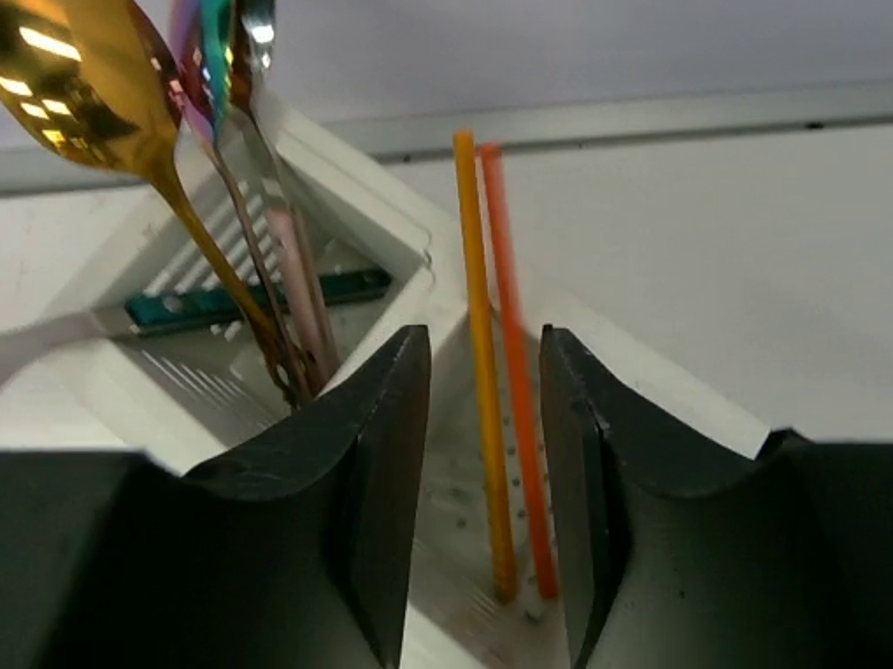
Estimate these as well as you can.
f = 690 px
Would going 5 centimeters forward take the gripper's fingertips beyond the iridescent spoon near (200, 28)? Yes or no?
no
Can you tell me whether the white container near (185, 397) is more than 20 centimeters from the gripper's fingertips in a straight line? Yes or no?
no
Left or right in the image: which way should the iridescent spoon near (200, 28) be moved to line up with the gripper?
right
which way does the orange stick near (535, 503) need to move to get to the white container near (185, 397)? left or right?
left
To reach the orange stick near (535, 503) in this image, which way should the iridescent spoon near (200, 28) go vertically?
down
